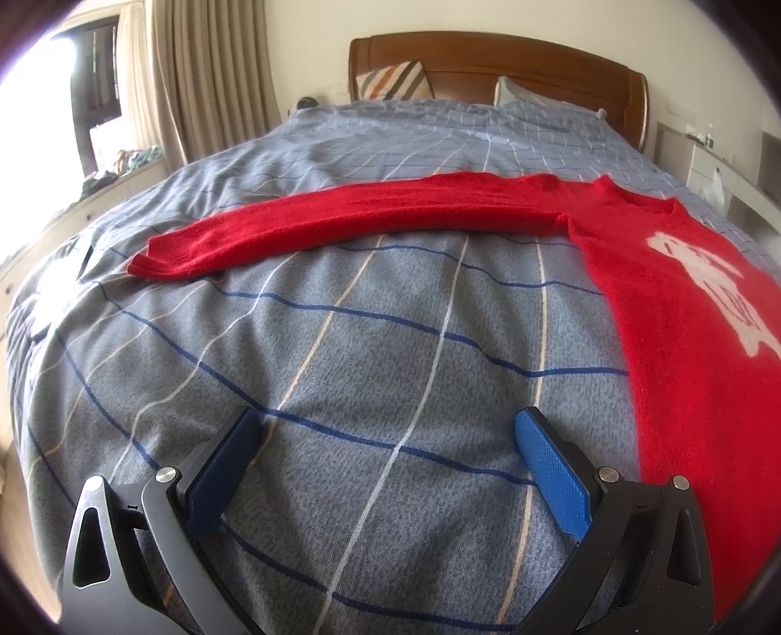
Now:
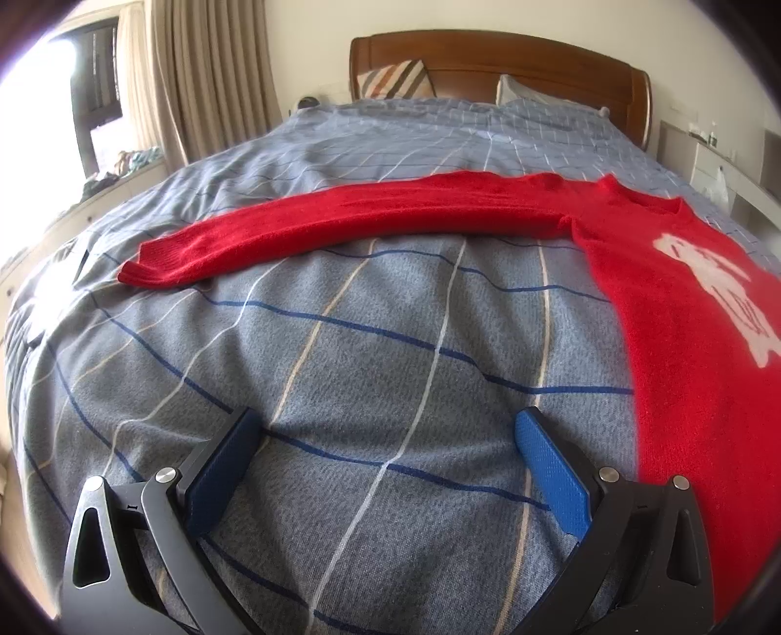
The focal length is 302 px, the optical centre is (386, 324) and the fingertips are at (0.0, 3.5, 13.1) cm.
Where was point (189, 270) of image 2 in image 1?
[201, 262]
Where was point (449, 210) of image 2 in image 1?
[452, 209]
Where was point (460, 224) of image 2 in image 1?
[462, 222]
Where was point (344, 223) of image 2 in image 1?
[353, 220]
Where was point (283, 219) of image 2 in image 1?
[292, 215]
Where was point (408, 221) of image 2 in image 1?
[413, 218]
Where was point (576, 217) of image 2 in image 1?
[572, 216]
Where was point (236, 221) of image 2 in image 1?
[245, 216]
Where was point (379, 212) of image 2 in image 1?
[386, 210]
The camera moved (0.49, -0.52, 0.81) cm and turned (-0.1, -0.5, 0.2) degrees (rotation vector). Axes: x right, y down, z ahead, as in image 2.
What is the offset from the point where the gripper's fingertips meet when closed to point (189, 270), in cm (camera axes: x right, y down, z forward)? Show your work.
Match in image 1: (201, 262)
Lens distortion: too large to triangulate
Depth by eye ≈ 16.5 cm
Right of the camera ≈ -12.9 cm
Down from the camera ≈ -3.6 cm
From the fingertips = (right, down, depth) - fingertips = (-12.9, -3.6, 16.5) - (0.0, 3.5, 13.1) = (-12.9, -7.1, 3.4) cm
Would the fingertips close on that exact spot? no
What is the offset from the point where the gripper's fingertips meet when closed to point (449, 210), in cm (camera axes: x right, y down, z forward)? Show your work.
Match in image 1: (452, 209)
Lens distortion: small
Corrected for the turn = (452, 209) rotated by (0.1, 0.5, -0.2) degrees = (454, 208)
Shift in x = 454 - 449 = 5 px, too small to triangulate
Depth by eye ≈ 16.3 cm
Right of the camera ≈ 3.7 cm
Down from the camera ≈ -6.6 cm
From the fingertips = (right, down, depth) - fingertips = (3.7, -6.6, 16.3) - (0.0, 3.5, 13.1) = (3.7, -10.1, 3.2) cm
Would the fingertips close on that exact spot? no
